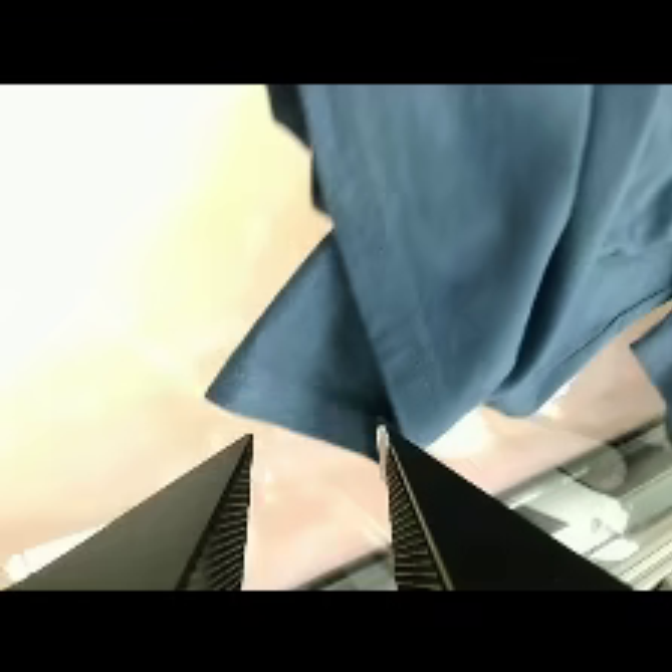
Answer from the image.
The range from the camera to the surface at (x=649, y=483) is 53.0 centimetres.
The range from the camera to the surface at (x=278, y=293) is 25.0 centimetres.
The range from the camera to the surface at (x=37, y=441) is 21.8 centimetres.
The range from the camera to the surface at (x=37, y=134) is 18.6 centimetres.
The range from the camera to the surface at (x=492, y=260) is 28.9 centimetres.
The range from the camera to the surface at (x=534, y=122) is 27.5 centimetres.
